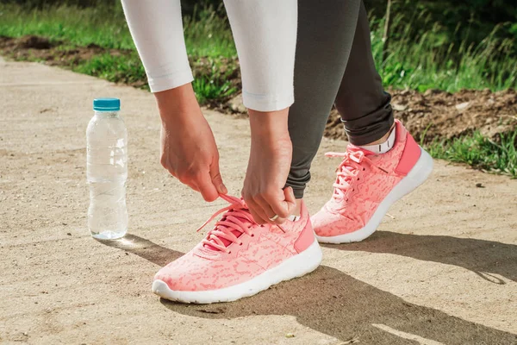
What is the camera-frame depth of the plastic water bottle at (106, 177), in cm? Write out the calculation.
Edge pixels: (105, 98), (107, 239)
Actual span across the line of sight ~ 22.7 cm
Span in the image = sqrt((107 - 105)**2 + (239 - 98)**2) = 141 px
Focal length ~ 1180 px
Distance from the camera = focal length * actual span / span in the image = 1180 * 22.7 / 141 = 190.0 cm
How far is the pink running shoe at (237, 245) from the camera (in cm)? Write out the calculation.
Edge pixels: (152, 287), (311, 223)
Actual span across the line of sight ~ 23.2 cm
Span in the image = sqrt((311 - 152)**2 + (287 - 223)**2) = 171 px
Distance from the camera = focal length * actual span / span in the image = 1180 * 23.2 / 171 = 160.1 cm
